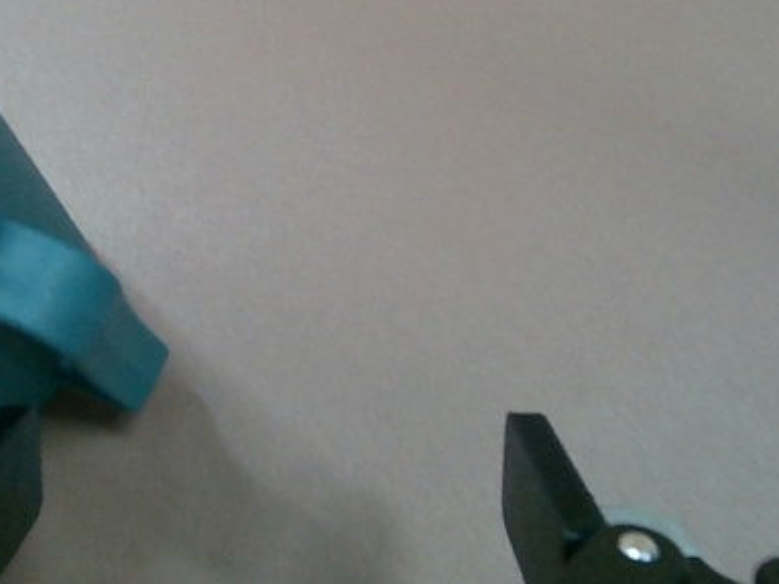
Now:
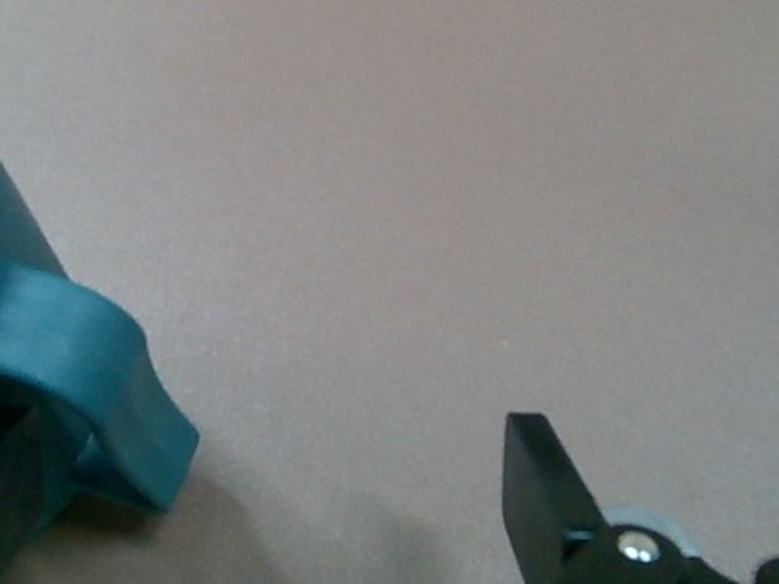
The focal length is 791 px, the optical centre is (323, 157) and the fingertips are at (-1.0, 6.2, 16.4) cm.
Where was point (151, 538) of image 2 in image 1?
[126, 430]
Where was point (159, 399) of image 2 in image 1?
[132, 325]
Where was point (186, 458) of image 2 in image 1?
[155, 370]
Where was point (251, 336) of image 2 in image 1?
[216, 237]
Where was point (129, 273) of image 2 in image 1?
[107, 174]
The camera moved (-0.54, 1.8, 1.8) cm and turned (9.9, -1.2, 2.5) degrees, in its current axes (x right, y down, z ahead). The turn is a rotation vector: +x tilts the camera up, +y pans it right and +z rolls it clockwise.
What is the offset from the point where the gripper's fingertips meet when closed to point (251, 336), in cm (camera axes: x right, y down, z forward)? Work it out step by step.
In image 1: (216, 237)
Lens distortion: small
Without the rotation = (216, 237) rotated by (-9.9, 1.2, -2.5) degrees = (236, 383)
Parallax in y = 383 − 336 = 47 px
Pixels from centre = 383 − 157 = 226 px
Depth = (focal length × move down − pixels from centre × move ahead) ÷ parallax = (791 × 1.8 − 226 × 1.8) ÷ 47 = (1423.8 − 406.8) ÷ 47 = 1017 ÷ 47 = 21.6 cm
Right of the camera = (x − centre x) × depth ÷ focal length = (251 − 323) × 21.6 ÷ 791 = -2.0 cm
Down from the camera = (y − centre y) × depth ÷ focal length = (336 − 157) × 21.6 ÷ 791 = 4.9 cm
Offset = (right, down, depth) − fingertips = (-2.0, 4.9, 21.6) − (-1.0, 6.2, 16.4) = (-1.0, -1.3, 5.2) cm
If I closed now, would that point be between the fingertips? no
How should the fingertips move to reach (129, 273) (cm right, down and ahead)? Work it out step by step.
In image 1: (107, 174)
Lens distortion: small
Without the rotation = (107, 174) rotated by (-9.9, 1.2, -2.5) degrees = (125, 321)
Parallax in y = 321 − 273 = 48 px
Pixels from centre = 321 − 157 = 164 px
Depth = (focal length × move down − pixels from centre × move ahead) ÷ parallax = (791 × 1.8 − 164 × 1.8) ÷ 48 = (1423.8 − 295.2) ÷ 48 = 1128.6 ÷ 48 = 23.5 cm
Right of the camera = (x − centre x) × depth ÷ focal length = (129 − 323) × 23.5 ÷ 791 = -5.8 cm
Down from the camera = (y − centre y) × depth ÷ focal length = (273 − 157) × 23.5 ÷ 791 = 3.4 cm
Offset = (right, down, depth) − fingertips = (-5.8, 3.4, 23.5) − (-1.0, 6.2, 16.4) = (-4.8, -2.8, 7.1) cm
If I closed now, would that point be between the fingertips? no
